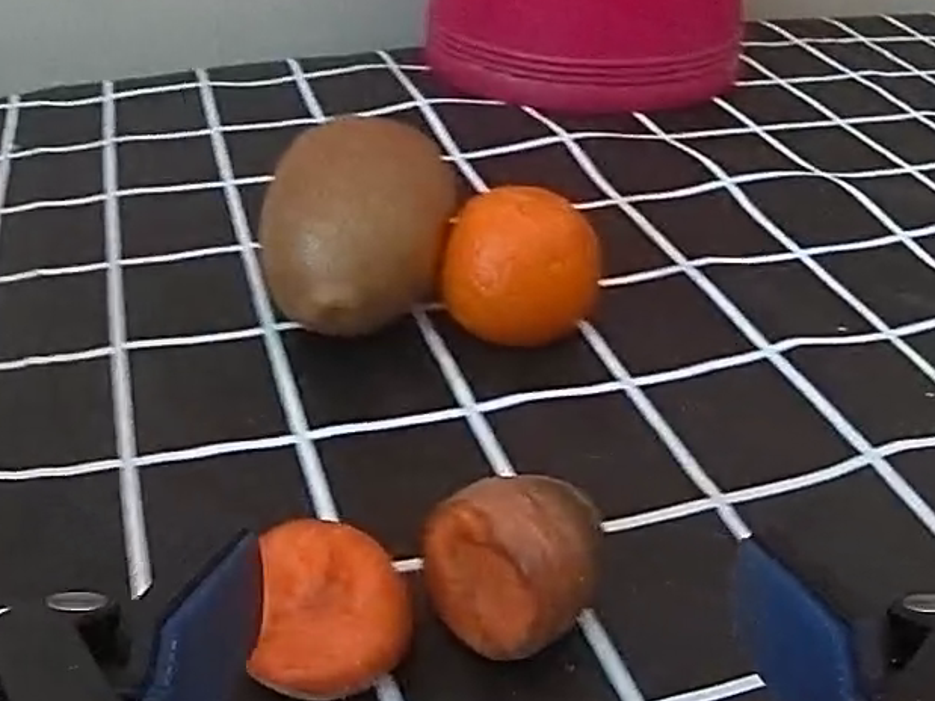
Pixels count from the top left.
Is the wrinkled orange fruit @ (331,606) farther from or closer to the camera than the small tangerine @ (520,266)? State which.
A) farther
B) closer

B

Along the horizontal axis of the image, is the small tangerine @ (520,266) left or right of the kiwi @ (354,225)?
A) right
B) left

A

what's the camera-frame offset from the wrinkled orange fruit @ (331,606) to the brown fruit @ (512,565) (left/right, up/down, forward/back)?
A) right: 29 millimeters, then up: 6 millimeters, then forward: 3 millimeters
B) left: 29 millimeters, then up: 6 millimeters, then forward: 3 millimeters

A

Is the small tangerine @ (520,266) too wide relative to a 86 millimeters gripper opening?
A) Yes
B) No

B

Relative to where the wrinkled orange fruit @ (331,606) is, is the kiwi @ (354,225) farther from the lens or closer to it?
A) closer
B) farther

B

